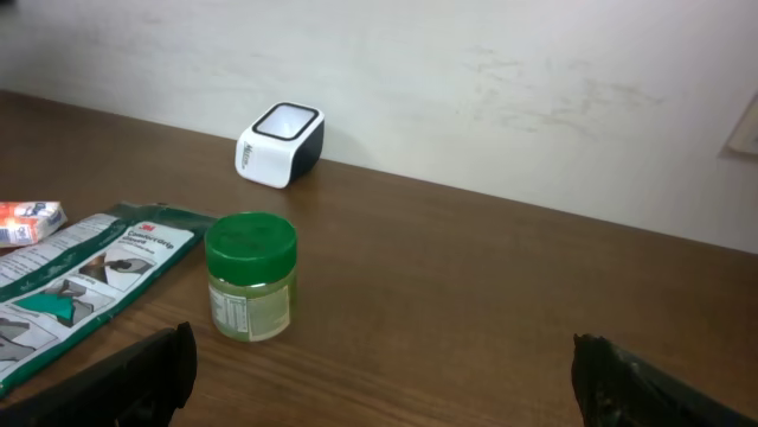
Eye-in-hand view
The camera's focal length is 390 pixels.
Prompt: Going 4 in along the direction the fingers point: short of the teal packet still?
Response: Yes

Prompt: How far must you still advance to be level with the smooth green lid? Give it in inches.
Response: 6.9 in

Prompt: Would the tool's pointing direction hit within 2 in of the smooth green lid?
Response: No

